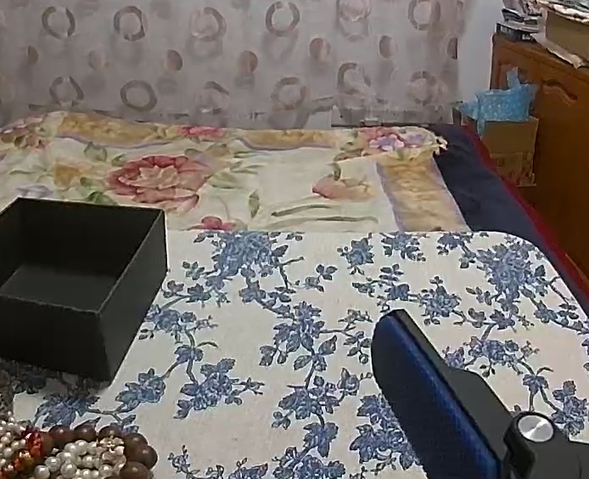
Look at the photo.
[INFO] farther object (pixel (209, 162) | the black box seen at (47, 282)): Pixel (209, 162)
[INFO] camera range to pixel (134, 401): 29 centimeters
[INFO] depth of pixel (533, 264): 43 centimeters
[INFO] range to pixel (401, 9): 204 centimeters
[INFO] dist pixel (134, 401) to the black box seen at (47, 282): 15 centimeters
